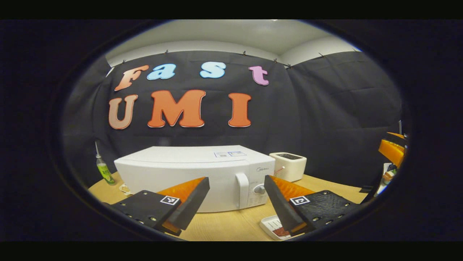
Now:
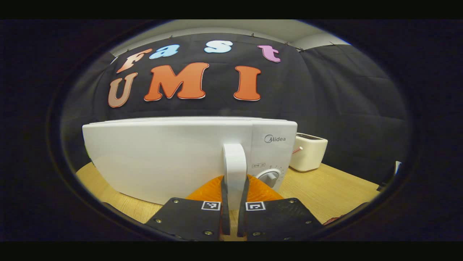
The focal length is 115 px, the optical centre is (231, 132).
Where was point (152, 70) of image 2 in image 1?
[153, 95]
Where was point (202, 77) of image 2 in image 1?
[200, 105]
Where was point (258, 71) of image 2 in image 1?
[249, 97]
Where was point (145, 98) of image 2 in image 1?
[149, 124]
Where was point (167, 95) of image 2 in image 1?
[169, 122]
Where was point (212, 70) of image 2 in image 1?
[208, 97]
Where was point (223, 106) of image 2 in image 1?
[219, 133]
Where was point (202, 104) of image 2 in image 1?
[201, 131]
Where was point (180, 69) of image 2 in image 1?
[180, 97]
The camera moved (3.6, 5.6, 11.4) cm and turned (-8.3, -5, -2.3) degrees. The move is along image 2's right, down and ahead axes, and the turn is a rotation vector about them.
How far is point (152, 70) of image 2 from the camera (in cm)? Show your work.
Match in image 1: (153, 95)
Lens distortion: too large to triangulate
Depth by eye ≈ 50.4 cm
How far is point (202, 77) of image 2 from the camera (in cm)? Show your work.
Match in image 1: (200, 105)
Lens distortion: too large to triangulate
Depth by eye ≈ 58.7 cm
